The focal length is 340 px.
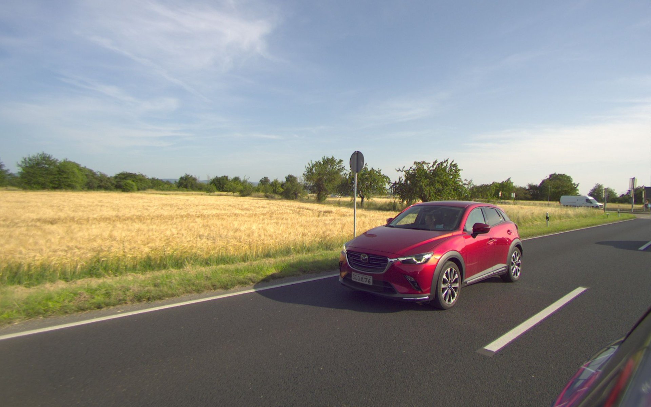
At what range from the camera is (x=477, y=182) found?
115 feet

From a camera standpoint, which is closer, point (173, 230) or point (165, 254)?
point (165, 254)

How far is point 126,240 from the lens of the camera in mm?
9476

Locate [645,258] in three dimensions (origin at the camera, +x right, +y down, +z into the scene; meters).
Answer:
(8.68, 1.51, 9.02)

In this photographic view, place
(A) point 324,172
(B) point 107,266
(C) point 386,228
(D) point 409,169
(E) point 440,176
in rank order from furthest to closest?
(A) point 324,172
(D) point 409,169
(E) point 440,176
(B) point 107,266
(C) point 386,228

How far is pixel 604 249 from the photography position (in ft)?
35.5

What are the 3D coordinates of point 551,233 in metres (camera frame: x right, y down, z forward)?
(10.80, 1.54, 15.78)

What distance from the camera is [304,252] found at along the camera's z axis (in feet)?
35.7

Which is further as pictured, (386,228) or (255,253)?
(255,253)

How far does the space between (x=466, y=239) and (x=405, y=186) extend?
103 ft

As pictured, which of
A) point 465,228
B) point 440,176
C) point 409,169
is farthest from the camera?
point 409,169

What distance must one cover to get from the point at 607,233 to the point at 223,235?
17486 millimetres

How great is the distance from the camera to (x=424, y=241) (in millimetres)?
4845

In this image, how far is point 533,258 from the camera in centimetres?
882

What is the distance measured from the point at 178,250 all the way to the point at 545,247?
1135 centimetres

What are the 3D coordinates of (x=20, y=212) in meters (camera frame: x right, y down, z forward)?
(-16.27, 0.65, 18.19)

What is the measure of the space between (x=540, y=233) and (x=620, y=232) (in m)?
4.70

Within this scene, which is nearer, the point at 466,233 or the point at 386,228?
the point at 466,233

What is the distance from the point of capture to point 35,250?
748 centimetres

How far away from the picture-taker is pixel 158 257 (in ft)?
27.9

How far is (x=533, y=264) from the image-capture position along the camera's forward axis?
8.07 m

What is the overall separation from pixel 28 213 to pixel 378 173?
33.1 m

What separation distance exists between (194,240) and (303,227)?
505 centimetres
